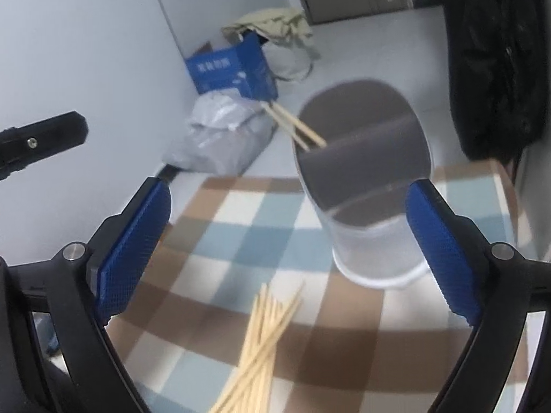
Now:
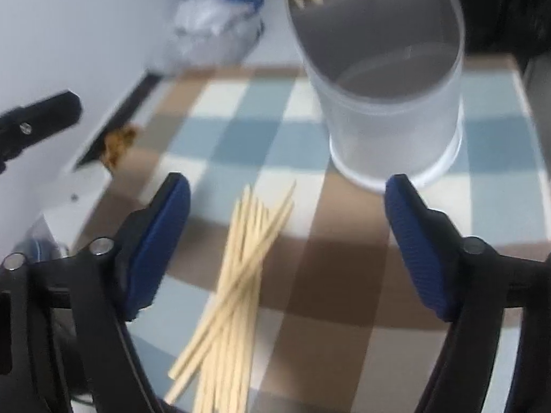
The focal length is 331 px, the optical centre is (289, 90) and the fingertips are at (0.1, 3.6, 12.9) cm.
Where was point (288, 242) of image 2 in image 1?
[298, 328]
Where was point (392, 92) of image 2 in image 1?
[378, 218]
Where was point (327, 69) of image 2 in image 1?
[326, 203]
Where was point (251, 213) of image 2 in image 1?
[268, 306]
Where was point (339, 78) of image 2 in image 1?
[336, 208]
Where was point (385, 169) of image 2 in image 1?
[376, 271]
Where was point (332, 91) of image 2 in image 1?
[330, 220]
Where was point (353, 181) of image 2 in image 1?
[352, 280]
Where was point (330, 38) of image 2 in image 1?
[329, 176]
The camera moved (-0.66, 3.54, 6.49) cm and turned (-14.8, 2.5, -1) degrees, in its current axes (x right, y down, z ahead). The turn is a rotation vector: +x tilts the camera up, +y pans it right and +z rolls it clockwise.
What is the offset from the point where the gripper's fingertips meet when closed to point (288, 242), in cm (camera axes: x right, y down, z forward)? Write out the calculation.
Same point in image 1: (298, 328)
Lens distortion: too large to triangulate
Depth ≈ 24.0 cm
Right of the camera ≈ -0.1 cm
Down from the camera ≈ 11.9 cm
From the fingertips = (right, down, depth) − fingertips = (-0.1, 11.9, 24.0) − (0.1, 3.6, 12.9) = (-0.2, 8.3, 11.1) cm
Between the fingers? no
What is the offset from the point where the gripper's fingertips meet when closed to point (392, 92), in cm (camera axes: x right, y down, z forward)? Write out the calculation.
Same point in image 1: (378, 218)
Lens distortion: too large to triangulate
Depth ≈ 19.4 cm
Right of the camera ≈ 6.2 cm
Down from the camera ≈ 0.1 cm
From the fingertips = (right, down, depth) − fingertips = (6.2, 0.1, 19.4) − (0.1, 3.6, 12.9) = (6.1, -3.5, 6.5) cm
Between the fingers? no
